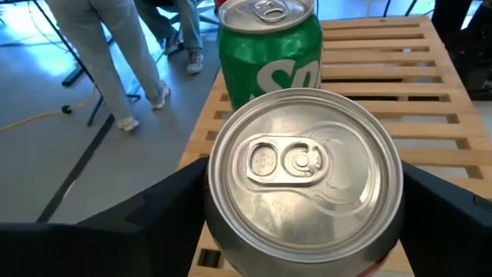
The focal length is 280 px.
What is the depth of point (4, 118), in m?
2.108
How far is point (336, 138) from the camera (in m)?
0.086
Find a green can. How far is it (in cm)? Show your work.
Location: (269, 48)
Edge pixels: (218, 56), (321, 29)
Size in pixels = √((321 − 218)² + (56 − 29)²) = 106 px
Physical size ≈ 6.0 cm
Distance from the camera = focal length × physical size / size in pixels = 280 × 6.0 / 106 = 15.8 cm
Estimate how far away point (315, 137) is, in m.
0.087
